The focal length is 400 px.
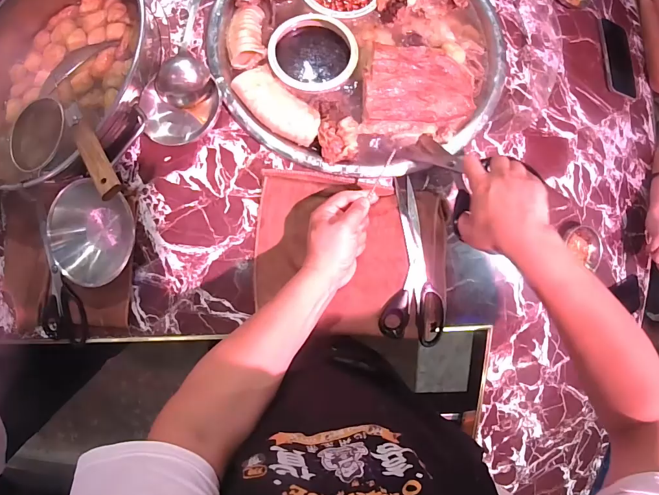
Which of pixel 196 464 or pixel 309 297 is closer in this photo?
pixel 196 464

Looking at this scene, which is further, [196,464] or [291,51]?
[291,51]

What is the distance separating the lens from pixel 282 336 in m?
0.421

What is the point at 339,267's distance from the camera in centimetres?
47.1

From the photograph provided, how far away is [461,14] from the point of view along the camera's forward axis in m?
0.544

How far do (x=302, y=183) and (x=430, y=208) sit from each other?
0.594ft

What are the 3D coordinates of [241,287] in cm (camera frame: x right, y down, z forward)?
(-12.7, 5.7, 56.7)

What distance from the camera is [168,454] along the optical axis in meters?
0.264

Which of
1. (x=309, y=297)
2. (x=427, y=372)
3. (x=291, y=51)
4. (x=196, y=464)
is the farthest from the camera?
(x=427, y=372)

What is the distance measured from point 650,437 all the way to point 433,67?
1.681ft

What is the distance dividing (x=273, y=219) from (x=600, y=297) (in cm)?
42.2

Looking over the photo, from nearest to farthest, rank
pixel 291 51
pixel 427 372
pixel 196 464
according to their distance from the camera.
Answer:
1. pixel 196 464
2. pixel 291 51
3. pixel 427 372

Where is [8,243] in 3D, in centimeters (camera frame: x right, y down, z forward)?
(-55.9, -3.7, 53.3)

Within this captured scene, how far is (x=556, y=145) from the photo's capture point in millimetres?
578

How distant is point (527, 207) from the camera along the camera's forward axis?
1.249 feet

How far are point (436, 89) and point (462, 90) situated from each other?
0.044 metres

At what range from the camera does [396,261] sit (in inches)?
22.72

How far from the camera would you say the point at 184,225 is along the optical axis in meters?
0.557

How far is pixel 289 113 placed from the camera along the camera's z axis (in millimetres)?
510

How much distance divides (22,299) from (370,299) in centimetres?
59.2

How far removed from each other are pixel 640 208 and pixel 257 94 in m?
0.711

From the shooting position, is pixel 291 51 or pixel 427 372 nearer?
pixel 291 51

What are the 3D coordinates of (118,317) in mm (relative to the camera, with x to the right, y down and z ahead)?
(-320, 94, 539)
